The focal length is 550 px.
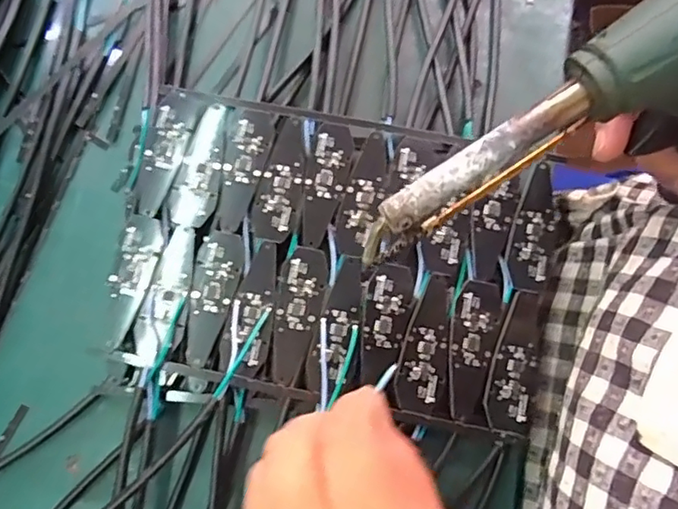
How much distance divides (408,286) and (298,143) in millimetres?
95

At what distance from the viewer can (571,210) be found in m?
0.346

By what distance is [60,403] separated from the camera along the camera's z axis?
28.5cm

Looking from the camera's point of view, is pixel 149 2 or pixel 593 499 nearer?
pixel 593 499

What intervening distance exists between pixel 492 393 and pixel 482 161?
12.1 centimetres

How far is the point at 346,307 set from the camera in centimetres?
27.5

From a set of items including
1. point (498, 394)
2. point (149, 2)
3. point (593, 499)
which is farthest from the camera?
point (149, 2)

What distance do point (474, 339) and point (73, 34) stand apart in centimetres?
29.0

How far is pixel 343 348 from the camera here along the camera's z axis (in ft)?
0.887

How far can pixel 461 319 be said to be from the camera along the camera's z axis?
0.273m

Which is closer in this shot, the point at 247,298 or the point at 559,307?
the point at 247,298

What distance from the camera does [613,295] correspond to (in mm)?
234

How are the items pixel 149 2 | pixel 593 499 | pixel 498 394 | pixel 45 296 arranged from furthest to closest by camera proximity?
pixel 149 2 > pixel 45 296 > pixel 498 394 > pixel 593 499

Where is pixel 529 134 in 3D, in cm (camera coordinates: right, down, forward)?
(6.9, -4.3, 20.0)

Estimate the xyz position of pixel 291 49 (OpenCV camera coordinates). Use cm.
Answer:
(-2.8, -11.9, 32.1)

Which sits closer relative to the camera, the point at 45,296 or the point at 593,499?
the point at 593,499

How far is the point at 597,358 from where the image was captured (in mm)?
225

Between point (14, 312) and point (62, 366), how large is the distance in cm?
4.3

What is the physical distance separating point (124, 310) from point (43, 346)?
57 mm

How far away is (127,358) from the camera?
272mm

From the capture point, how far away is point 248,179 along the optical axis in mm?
289

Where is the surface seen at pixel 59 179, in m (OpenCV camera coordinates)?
(-0.160, -0.043, 0.315)

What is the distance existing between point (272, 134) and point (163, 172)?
61 mm
